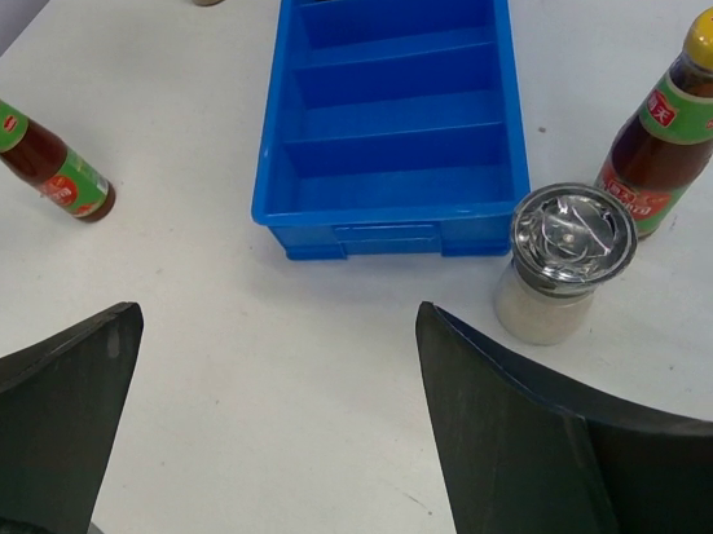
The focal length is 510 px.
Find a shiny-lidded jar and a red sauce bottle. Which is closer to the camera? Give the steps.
Shiny-lidded jar: pixel (573, 233), depth: about 27.0 cm
Red sauce bottle: pixel (27, 146), depth: about 44.1 cm
Depths: 27.0 < 44.1
Closer: shiny-lidded jar
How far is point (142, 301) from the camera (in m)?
0.485
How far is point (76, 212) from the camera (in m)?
0.521
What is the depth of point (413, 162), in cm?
44.7
